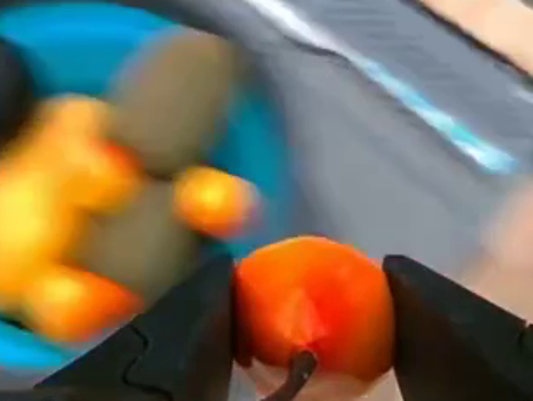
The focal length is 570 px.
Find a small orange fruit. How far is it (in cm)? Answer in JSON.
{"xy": [215, 196], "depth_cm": 24.2}
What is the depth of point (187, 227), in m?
0.25
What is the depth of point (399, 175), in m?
0.34
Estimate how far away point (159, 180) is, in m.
0.26
